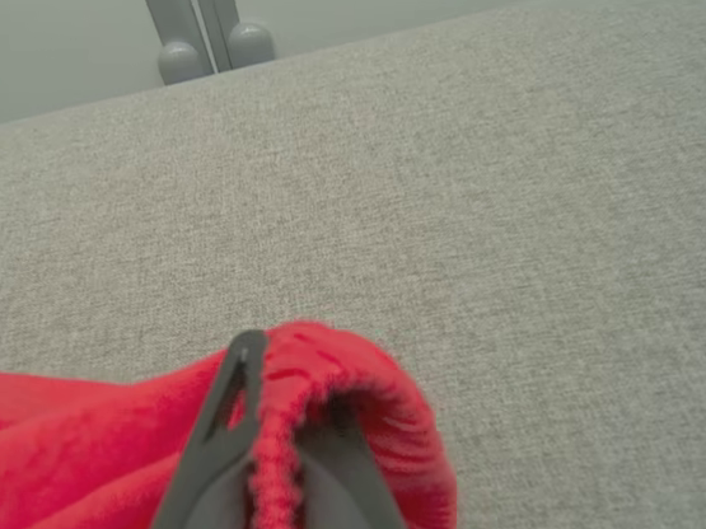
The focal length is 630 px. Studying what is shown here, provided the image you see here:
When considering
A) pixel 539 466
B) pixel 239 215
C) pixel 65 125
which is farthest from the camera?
pixel 65 125

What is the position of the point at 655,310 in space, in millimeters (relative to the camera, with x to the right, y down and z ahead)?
(77, 12, 175)

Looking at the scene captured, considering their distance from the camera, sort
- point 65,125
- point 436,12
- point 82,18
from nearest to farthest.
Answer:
point 65,125, point 82,18, point 436,12

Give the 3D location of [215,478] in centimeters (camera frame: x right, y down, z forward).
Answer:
(-1.6, 2.5, 7.0)

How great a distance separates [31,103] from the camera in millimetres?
567

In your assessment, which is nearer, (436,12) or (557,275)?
(557,275)

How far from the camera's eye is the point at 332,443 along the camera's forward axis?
3.03 inches

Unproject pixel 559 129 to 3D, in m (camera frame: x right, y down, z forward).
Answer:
(0.069, -0.046, 0.228)

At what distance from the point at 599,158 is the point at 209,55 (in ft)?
1.473

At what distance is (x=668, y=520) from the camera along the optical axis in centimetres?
14.1

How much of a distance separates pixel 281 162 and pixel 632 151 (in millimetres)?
115

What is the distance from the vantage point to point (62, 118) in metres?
0.279

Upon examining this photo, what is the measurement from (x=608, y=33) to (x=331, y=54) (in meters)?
0.111

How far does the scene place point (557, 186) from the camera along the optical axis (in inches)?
8.21

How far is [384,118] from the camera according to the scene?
244 mm

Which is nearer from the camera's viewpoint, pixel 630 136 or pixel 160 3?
pixel 630 136

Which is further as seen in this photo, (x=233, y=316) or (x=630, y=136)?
(x=630, y=136)

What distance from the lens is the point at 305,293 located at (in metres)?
0.187

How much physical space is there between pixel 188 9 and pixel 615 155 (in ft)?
1.430

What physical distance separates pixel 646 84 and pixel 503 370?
13.3cm

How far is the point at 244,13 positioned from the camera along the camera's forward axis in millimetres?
553

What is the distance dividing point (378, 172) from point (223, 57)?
0.414m

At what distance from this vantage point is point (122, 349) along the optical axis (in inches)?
7.03
